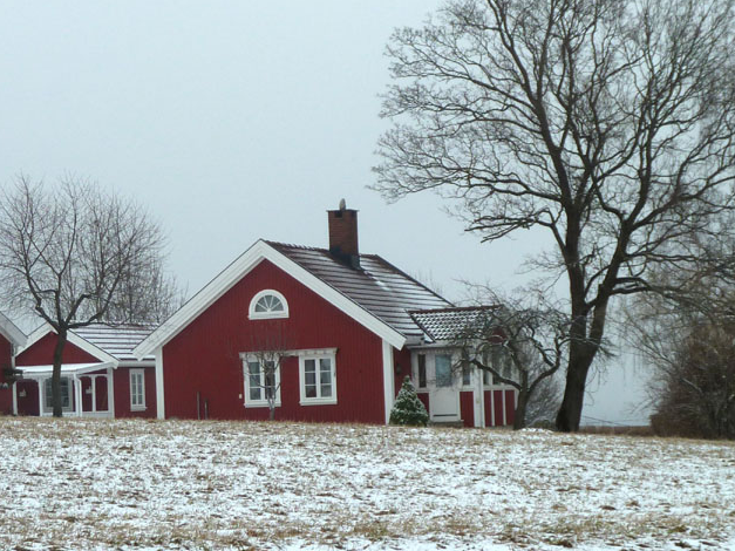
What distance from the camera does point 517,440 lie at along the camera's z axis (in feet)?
77.1

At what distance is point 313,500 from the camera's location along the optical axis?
13.4 metres

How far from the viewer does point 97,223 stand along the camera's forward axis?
198ft

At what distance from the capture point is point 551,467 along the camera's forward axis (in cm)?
1876

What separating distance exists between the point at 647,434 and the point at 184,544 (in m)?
31.6

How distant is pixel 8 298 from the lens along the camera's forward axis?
46.5m

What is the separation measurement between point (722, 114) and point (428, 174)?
7230 millimetres

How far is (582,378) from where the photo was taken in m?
31.9

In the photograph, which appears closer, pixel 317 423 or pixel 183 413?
pixel 317 423

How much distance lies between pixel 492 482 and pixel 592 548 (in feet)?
21.4

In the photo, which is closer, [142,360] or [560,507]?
[560,507]

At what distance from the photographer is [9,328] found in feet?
130

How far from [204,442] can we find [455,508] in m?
7.36

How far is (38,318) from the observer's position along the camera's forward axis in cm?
5062

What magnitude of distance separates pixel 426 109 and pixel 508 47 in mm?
2612

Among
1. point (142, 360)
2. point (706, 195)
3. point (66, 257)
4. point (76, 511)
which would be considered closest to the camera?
point (76, 511)

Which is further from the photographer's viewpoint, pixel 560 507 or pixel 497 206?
pixel 497 206

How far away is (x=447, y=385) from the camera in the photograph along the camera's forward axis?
34335 millimetres

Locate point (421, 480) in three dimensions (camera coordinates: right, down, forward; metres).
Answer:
(0.70, 2.68, 16.12)

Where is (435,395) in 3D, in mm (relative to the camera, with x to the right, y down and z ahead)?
(1884, 3357, 34374)

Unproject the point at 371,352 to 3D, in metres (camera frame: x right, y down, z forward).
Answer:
(0.08, 2.09, 33.32)

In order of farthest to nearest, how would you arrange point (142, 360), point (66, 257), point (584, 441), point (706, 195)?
point (66, 257) > point (142, 360) > point (706, 195) > point (584, 441)

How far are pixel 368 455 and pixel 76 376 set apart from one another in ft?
83.3
